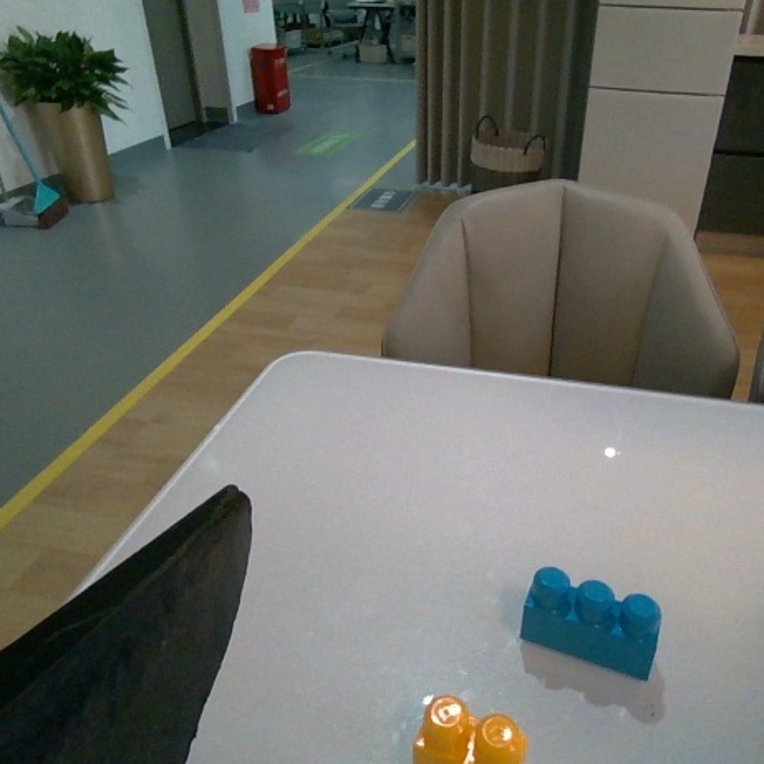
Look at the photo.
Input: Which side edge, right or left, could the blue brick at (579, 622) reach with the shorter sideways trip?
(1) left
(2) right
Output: (2)
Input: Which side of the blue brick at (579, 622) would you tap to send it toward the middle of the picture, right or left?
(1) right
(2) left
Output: (1)
